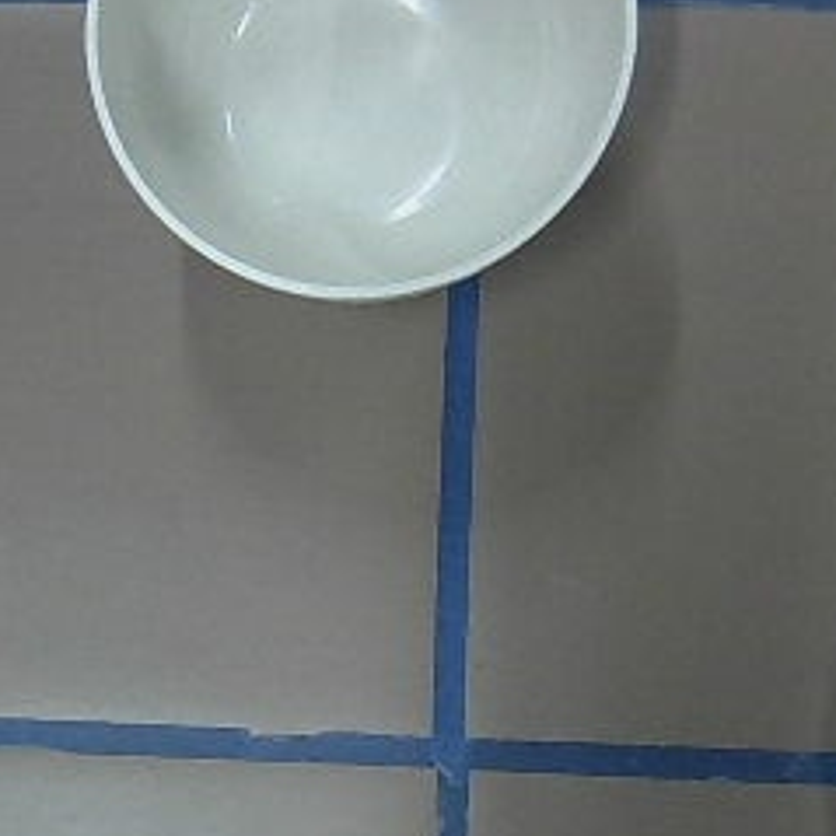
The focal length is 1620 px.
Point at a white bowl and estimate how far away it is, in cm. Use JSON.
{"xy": [362, 5], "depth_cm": 50.3}
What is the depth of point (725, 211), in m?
0.504
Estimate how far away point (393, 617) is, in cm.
50.7
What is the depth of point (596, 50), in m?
0.455
